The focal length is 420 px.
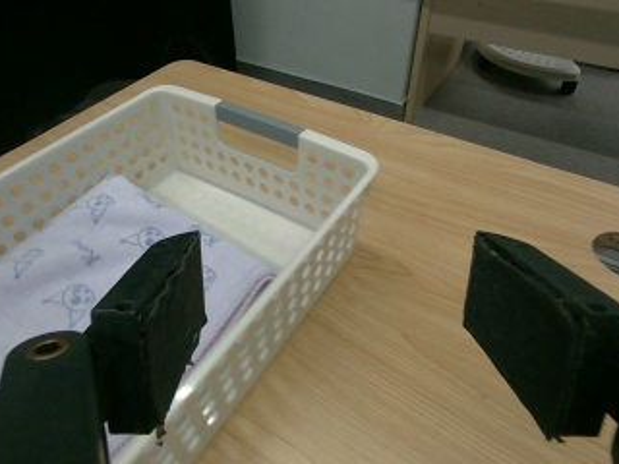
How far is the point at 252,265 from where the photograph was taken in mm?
283

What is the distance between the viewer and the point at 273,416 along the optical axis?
0.793 ft

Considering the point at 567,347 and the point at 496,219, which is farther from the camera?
the point at 496,219

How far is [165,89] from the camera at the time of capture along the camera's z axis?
1.127ft

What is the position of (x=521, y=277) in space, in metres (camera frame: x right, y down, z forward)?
(0.039, 0.008, 0.079)

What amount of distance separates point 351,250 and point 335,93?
1349 mm

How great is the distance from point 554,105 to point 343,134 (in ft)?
4.78

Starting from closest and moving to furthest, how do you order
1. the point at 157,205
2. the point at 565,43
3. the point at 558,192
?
the point at 157,205 < the point at 558,192 < the point at 565,43

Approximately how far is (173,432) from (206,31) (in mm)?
1353

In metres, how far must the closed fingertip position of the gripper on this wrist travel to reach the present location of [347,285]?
0.20

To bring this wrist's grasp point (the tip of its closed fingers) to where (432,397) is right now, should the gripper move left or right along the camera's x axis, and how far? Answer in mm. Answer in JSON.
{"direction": "right", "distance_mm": 66}

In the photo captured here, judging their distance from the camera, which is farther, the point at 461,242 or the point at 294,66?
the point at 294,66

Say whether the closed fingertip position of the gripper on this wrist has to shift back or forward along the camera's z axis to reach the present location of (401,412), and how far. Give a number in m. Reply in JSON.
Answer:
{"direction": "forward", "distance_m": 0.130}

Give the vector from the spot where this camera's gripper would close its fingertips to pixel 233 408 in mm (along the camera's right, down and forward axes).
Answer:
(-50, 96, 128)

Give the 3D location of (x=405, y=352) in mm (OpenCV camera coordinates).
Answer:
(61, 77, 269)

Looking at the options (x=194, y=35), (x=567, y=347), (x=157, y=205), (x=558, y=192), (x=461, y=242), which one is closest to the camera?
(x=567, y=347)

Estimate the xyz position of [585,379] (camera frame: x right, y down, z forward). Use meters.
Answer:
(0.043, 0.023, 0.067)

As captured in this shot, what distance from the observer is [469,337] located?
27.6cm

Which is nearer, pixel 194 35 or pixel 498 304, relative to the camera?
pixel 498 304

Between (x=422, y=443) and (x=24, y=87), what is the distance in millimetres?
1159

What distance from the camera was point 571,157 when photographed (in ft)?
4.40

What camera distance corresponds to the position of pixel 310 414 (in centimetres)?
24.3

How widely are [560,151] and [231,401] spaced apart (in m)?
1.46

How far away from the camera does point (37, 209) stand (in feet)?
0.97

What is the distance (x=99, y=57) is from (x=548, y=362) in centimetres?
129.9

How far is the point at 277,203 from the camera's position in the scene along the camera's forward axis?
34.5 cm

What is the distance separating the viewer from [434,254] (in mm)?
325
